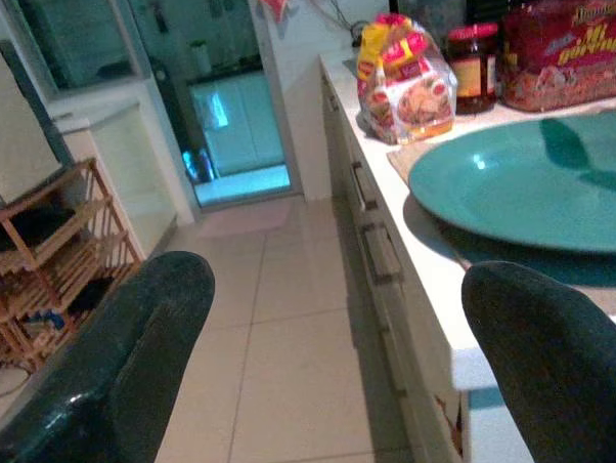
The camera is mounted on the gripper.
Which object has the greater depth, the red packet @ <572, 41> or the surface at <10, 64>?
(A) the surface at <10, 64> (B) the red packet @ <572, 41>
(A) the surface at <10, 64>
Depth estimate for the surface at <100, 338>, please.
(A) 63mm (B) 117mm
(A) 63mm
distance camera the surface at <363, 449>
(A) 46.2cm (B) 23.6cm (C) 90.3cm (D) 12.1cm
(C) 90.3cm
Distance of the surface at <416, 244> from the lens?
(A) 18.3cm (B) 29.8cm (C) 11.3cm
(B) 29.8cm
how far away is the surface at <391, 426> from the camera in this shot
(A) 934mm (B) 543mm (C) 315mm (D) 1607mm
(A) 934mm
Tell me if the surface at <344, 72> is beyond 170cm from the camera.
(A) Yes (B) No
(B) No
